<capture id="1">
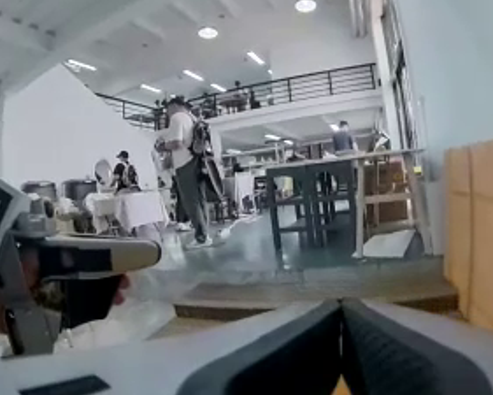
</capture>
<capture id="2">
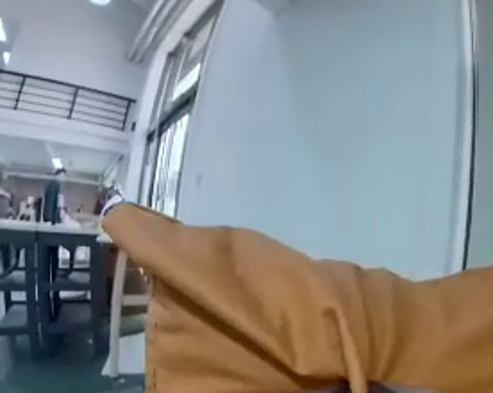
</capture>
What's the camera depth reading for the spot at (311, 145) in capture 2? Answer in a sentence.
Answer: In camera coordinates, the spot at (311, 145) in capture 2 has a depth of 1.28 m.
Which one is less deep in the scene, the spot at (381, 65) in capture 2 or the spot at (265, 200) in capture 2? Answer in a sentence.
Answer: Comparing the spot at (381, 65) in capture 2 and the spot at (265, 200) in capture 2, the smaller distance from the camera belongs to the spot at (381, 65) in capture 2.
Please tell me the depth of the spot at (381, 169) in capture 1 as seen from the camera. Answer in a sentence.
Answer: The spot at (381, 169) in capture 1 sits 2.52 m from the camera.
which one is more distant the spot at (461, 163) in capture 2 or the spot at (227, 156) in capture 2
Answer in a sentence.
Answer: Of the spot at (461, 163) in capture 2 and the spot at (227, 156) in capture 2, the more remote from the camera is the spot at (227, 156) in capture 2.
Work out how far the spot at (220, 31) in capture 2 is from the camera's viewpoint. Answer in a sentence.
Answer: The distance between the lens and the spot at (220, 31) in capture 2 is 2.76 m.
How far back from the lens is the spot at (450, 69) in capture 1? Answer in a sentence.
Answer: Seen from the camera, the spot at (450, 69) in capture 1 lies at a depth of 1.10 m.
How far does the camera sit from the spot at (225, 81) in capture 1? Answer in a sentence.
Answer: Seen from the camera, the spot at (225, 81) in capture 1 lies at a depth of 6.53 m.
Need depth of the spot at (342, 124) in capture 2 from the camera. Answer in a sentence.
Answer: The picture puts the spot at (342, 124) in capture 2 at a depth of 1.14 m.
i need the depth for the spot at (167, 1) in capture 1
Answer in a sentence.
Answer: The spot at (167, 1) in capture 1 has a depth from the camera of 2.07 m.
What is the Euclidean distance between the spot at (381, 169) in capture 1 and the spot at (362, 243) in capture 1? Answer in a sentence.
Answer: Measured in 3D, the distance from the spot at (381, 169) in capture 1 to the spot at (362, 243) in capture 1 is 1.19 m.
